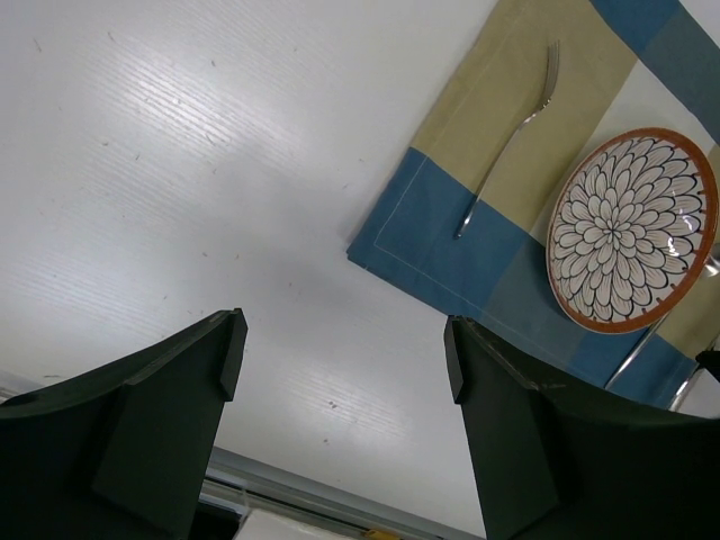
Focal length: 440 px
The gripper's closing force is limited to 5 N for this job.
Q1. What's the 3D distance the plate at column 630, row 231 to pixel column 516, row 20? Tell me briefly.
A1. I get 24.6 cm.

Q2. What's the z-distance of the plate at column 630, row 231 from the camera? Tell me briefly.
A2. About 46.5 cm from the camera.

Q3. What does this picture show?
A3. A gripper's two dark jaws are over a white surface where a fork and a petal-patterned dish with a brown rim sit on a blue, tan and white checked cloth.

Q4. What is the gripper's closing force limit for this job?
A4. The closing force limit is 5 N.

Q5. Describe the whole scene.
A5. The view looks down on a scuffed white surface, with a checked cloth in blue, tan and white on the right side. A fork lies on the cloth next to a round dish with a dark petal pattern and a brown rim, and more shiny metal utensils are partly visible by the dish. Two dark gripper jaws come in from the bottom corners.

